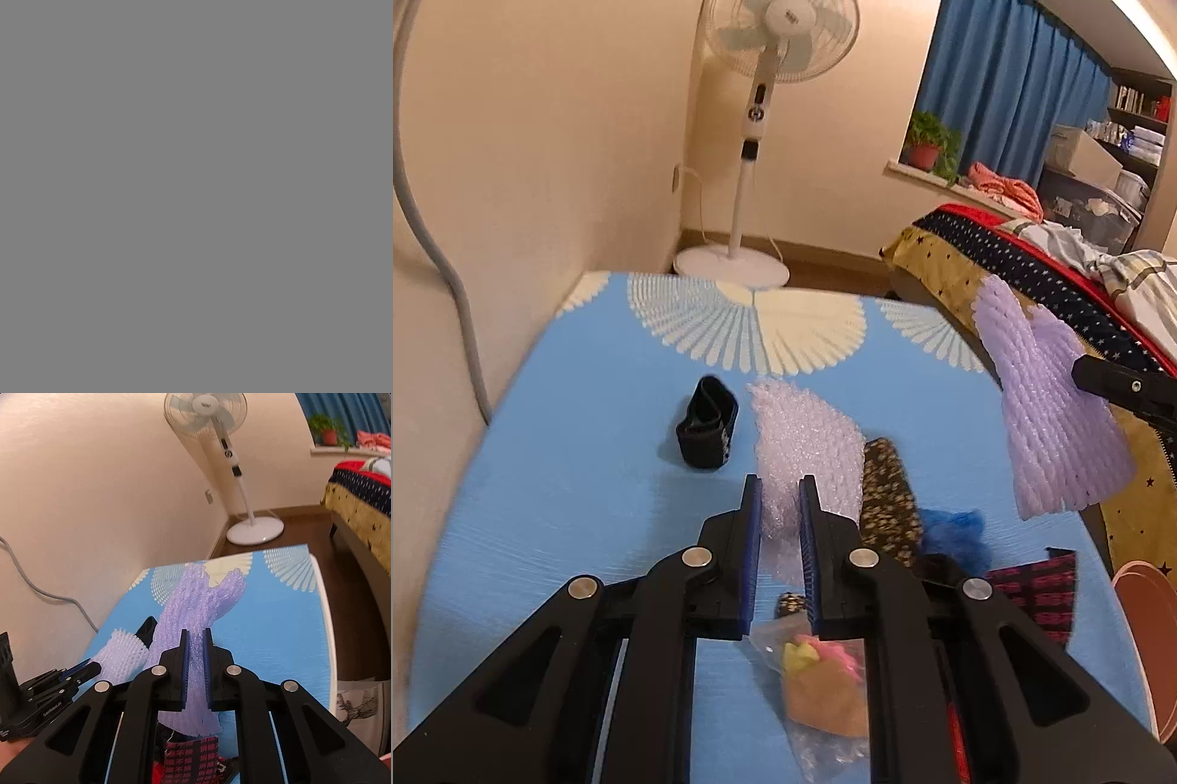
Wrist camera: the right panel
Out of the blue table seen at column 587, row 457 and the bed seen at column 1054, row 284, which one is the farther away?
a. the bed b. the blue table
a. the bed
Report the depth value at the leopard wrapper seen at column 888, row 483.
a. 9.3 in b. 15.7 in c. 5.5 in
a. 9.3 in
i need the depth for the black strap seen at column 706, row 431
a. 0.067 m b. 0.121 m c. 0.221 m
c. 0.221 m
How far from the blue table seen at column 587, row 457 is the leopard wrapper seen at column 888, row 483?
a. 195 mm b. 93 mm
a. 195 mm
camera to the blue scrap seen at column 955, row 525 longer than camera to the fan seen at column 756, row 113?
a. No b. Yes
a. No
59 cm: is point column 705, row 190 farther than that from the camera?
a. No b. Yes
b. Yes
